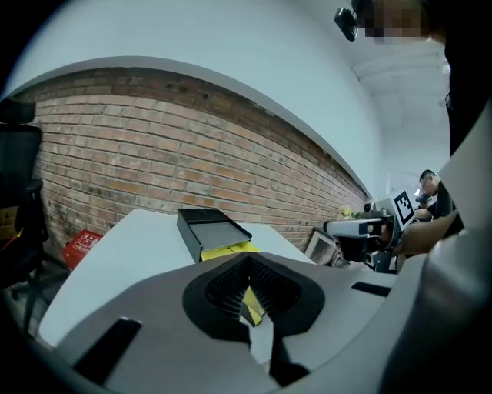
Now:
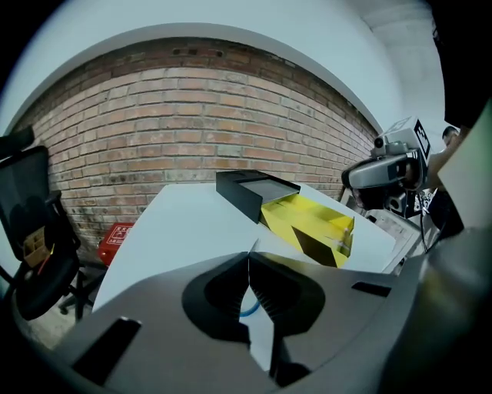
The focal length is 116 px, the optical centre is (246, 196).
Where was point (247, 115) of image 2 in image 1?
[220, 158]
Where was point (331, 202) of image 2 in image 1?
[289, 249]
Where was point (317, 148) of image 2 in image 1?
[285, 194]
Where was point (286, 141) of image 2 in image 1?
[254, 186]
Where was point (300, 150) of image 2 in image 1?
[268, 194]
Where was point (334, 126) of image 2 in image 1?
[305, 173]
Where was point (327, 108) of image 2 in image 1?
[301, 157]
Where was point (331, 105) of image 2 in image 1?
[305, 154]
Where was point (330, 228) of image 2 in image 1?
hidden
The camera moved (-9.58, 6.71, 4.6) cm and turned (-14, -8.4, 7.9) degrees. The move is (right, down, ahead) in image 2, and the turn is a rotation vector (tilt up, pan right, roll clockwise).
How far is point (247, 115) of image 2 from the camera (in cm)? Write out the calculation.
Same point in image 1: (220, 158)
Lens distortion: too large to triangulate
Estimated depth ≈ 47.7 cm
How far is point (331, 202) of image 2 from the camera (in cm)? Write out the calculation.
Same point in image 1: (289, 249)
Lens distortion: too large to triangulate
Estimated depth ≈ 49.1 cm
